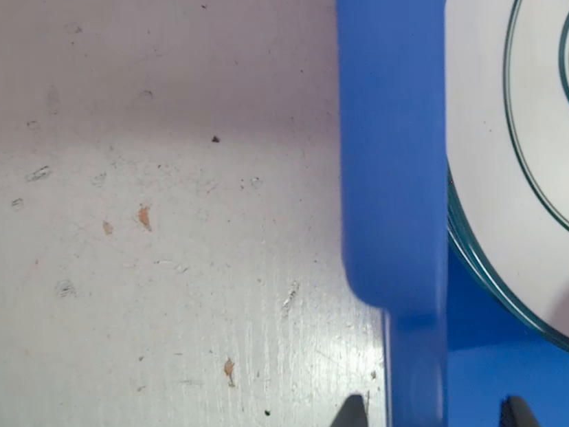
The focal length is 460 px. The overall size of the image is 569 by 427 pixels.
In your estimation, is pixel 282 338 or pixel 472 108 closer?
pixel 472 108

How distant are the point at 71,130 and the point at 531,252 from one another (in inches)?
6.40

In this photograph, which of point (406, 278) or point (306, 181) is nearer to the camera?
point (406, 278)

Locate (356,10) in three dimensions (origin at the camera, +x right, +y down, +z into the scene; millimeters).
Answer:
(12, -32, 76)

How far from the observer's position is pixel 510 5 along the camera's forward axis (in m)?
0.130

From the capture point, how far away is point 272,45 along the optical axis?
173mm

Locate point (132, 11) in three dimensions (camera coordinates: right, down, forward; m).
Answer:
(-0.049, -0.065, 0.176)

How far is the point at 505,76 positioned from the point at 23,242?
0.173 meters

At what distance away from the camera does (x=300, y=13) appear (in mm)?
170

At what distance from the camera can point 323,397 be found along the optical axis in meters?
0.202

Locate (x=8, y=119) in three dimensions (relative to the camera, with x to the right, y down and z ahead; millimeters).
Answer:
(-86, -31, 188)

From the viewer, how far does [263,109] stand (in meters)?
0.179

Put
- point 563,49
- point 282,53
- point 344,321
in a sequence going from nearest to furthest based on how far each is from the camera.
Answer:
1. point 563,49
2. point 282,53
3. point 344,321

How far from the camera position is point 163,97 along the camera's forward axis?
181 millimetres

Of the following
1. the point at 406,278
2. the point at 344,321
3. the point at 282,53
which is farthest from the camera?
the point at 344,321

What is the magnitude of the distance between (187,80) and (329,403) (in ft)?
0.427

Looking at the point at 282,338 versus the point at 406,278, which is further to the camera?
the point at 282,338

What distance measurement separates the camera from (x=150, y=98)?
0.182m

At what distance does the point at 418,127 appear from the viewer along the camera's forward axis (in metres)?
0.079

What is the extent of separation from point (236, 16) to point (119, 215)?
0.255 ft

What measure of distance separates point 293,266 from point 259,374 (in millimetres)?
43

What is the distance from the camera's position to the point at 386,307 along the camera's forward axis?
0.088 metres

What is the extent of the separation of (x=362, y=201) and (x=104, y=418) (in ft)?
0.534
